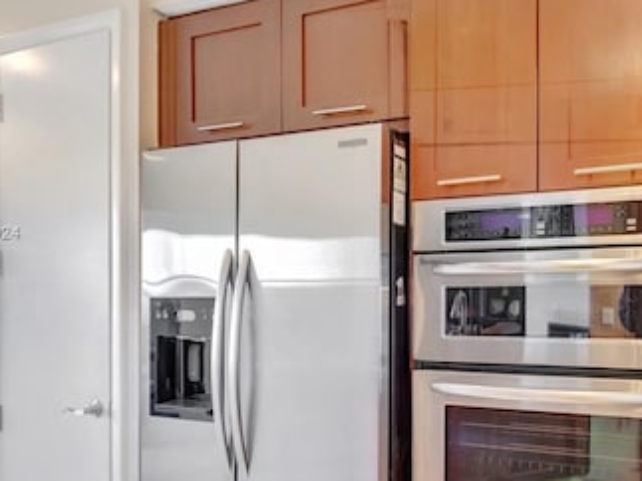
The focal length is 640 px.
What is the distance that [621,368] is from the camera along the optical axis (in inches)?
59.7

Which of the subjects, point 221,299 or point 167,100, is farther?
point 167,100

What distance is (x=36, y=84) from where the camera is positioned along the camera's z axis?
2.57 meters

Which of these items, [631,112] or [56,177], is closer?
[631,112]

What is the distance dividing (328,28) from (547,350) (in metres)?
1.20

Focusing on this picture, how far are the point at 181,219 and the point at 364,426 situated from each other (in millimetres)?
895

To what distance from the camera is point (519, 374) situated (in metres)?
1.65

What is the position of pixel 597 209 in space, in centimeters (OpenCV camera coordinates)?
(71, -8, 157)

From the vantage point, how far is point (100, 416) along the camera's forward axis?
236 cm

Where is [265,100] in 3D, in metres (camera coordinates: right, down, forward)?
(-0.18, -0.47, 2.16)

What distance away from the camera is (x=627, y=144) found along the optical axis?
5.07ft

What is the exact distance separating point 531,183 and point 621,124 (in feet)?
0.89

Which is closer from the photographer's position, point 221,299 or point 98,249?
point 221,299

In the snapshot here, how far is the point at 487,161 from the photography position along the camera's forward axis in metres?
1.74

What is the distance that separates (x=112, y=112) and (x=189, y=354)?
901 millimetres

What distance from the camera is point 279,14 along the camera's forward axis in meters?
2.15

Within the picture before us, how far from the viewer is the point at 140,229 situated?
2294mm

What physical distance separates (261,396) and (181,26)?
1340 millimetres

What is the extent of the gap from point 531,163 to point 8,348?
6.73 ft

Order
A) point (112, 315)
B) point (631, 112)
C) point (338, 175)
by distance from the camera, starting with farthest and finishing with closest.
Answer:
point (112, 315) → point (338, 175) → point (631, 112)

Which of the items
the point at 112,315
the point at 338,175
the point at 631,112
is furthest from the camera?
the point at 112,315

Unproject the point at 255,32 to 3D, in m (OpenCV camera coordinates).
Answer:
(-0.21, -0.70, 2.20)

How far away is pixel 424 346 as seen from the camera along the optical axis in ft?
5.86
